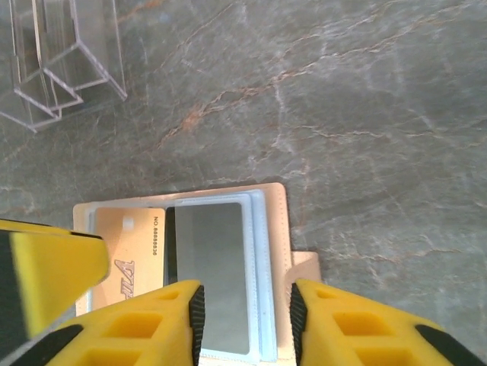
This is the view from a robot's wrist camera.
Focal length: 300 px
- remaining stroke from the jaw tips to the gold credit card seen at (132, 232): 95 millimetres
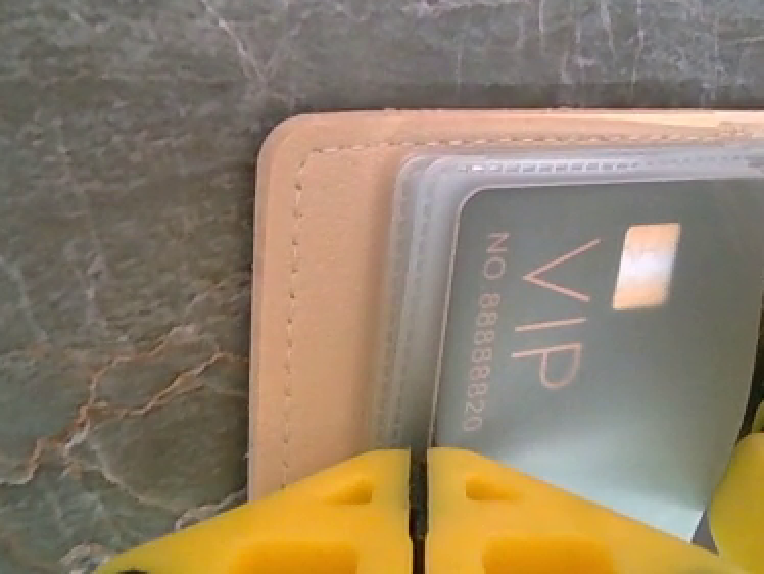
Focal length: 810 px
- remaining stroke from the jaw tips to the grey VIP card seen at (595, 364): 14 millimetres
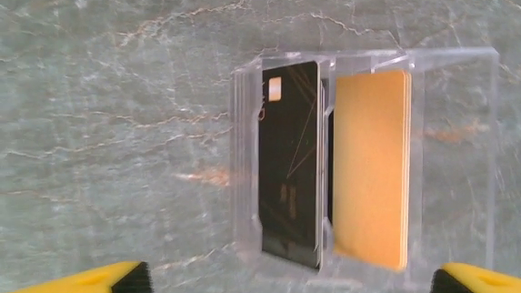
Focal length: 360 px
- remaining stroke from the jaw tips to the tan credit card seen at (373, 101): 83 millimetres
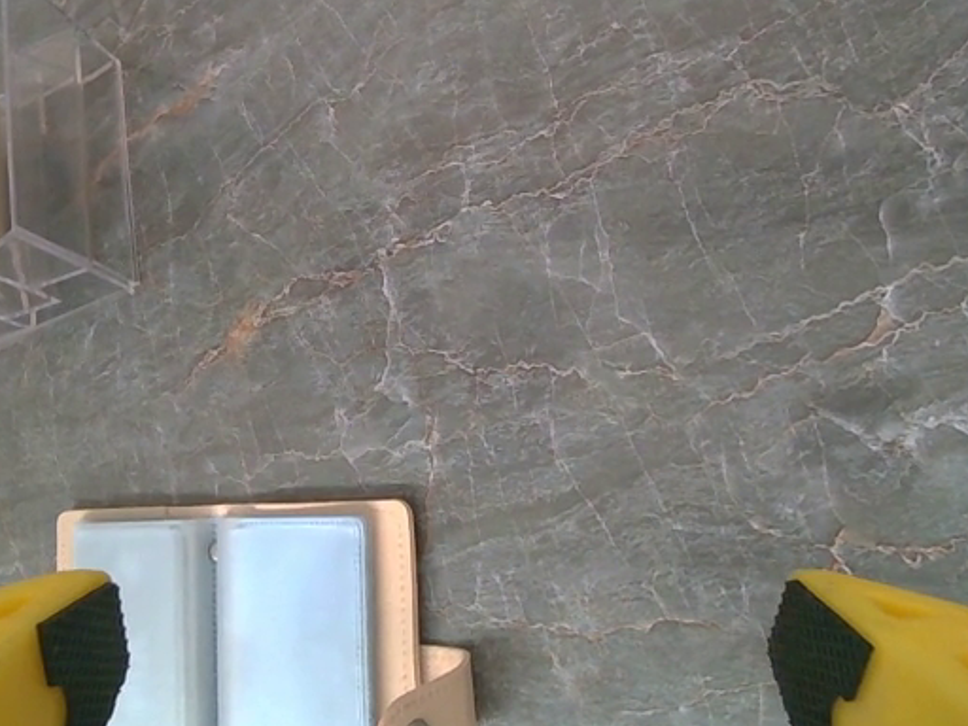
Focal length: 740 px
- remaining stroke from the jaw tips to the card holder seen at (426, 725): 51 millimetres
